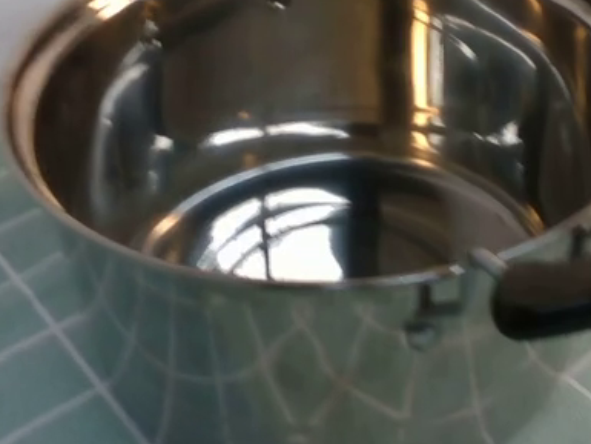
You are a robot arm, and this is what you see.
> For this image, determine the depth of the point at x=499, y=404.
32.6 cm
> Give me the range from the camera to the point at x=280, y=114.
46.6 cm
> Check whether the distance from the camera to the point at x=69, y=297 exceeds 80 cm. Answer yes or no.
no
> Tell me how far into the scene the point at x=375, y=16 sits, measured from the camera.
43.9 cm
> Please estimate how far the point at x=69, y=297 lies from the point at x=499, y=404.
21.7 cm
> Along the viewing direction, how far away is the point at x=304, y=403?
29.4 cm
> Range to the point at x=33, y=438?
38.9 cm
